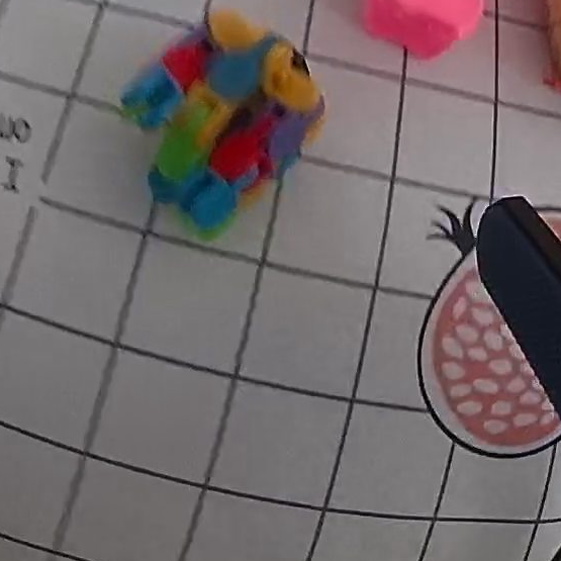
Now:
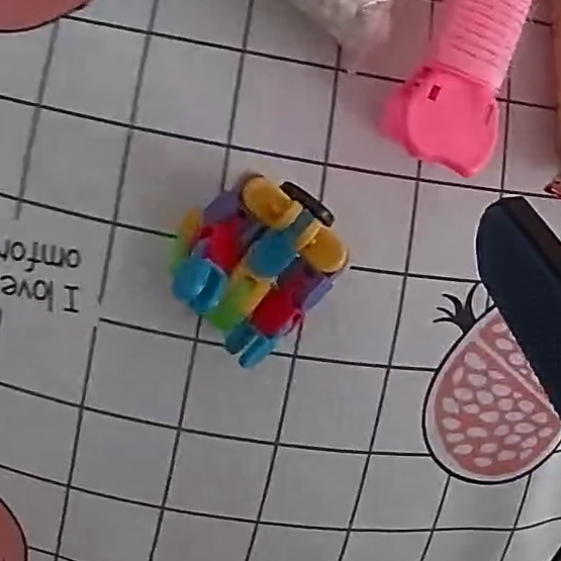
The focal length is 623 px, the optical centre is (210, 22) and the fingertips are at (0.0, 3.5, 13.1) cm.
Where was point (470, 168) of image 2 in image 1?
[456, 28]
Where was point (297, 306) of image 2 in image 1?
[264, 148]
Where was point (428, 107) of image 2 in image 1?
out of view
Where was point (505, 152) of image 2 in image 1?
[497, 60]
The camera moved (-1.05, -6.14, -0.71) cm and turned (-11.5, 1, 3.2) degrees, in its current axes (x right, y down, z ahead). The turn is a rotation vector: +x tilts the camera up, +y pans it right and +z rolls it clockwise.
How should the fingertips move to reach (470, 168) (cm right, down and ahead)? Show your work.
Match in image 1: (456, 28)
Lens distortion: large, but it has little effect on this depth
Corrected for the turn = (456, 28) rotated by (11.5, -1, -3.2) degrees = (445, -112)
Disparity in y = -112 - 168 = -280 px
Pixels from centre = -112 - 22 = -134 px
Depth = (focal length * move down - pixels from centre * move ahead) / disparity = (623 * (-6.14) - (-134) * (-0.71)) / (-280) = (-3825.22 - 95.14) / (-280) = -3920.36 / (-280) = 14.0 cm
Right of the camera: about 6.4 cm
Down from the camera: about 3.6 cm
Offset = (right, down, depth) - fingertips = (6.4, 3.6, 14.0) - (0.0, 3.5, 13.1) = (6.4, 0.1, 0.9) cm
Between the fingers? no
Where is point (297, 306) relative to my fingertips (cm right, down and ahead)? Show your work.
Match in image 1: (264, 148)
Lens distortion: too large to triangulate
Estimated depth: about 12.9 cm
Right of the camera: about 2.0 cm
Down from the camera: about 6.4 cm
Offset = (right, down, depth) - fingertips = (2.0, 6.4, 12.9) - (0.0, 3.5, 13.1) = (2.0, 2.9, -0.2) cm
Between the fingers? no
